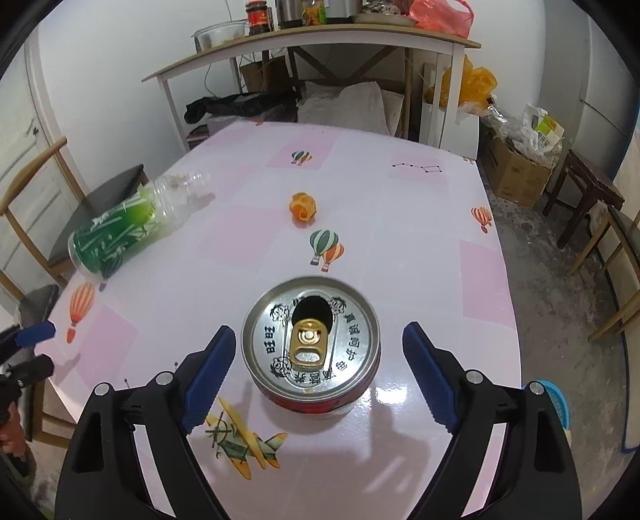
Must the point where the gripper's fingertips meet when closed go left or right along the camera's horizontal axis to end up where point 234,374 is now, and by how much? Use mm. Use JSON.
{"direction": "left", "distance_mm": 66}

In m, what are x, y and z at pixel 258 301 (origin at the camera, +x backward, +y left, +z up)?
(-0.111, 0.027, -0.017)

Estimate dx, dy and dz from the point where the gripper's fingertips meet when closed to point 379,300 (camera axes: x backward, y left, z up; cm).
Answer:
(-7.6, -5.2, 0.5)

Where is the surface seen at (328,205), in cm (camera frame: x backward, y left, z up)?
(-29.2, -1.4, 7.1)

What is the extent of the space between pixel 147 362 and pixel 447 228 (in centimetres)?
34.5

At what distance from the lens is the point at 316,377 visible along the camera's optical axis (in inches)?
3.48

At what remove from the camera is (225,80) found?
1.101m

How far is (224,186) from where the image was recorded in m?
0.347

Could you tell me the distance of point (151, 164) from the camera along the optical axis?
126.0 cm

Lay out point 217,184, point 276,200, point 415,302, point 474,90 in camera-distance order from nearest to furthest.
point 415,302 → point 276,200 → point 217,184 → point 474,90

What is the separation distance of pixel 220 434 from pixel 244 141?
0.519 m

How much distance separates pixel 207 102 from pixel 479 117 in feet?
4.862

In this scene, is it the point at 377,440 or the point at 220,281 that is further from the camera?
the point at 220,281

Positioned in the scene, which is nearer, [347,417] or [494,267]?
[347,417]

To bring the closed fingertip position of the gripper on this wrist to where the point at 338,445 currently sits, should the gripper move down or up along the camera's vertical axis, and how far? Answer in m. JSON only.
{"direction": "down", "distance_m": 0.087}

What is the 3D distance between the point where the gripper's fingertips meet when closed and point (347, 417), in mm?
75

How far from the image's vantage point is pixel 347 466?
0.123 m

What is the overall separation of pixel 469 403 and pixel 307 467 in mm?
127

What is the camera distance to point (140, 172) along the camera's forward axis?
2.084 feet

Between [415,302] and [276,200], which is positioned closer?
[415,302]

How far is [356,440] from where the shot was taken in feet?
0.444

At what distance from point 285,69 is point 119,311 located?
1.853 m

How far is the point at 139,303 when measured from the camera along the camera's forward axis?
0.220 metres

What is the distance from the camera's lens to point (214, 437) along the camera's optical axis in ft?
0.452

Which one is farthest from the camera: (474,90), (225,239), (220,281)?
(474,90)

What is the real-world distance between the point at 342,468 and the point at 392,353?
95 millimetres

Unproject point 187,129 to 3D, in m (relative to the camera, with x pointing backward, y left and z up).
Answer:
(-1.386, 0.926, 0.959)
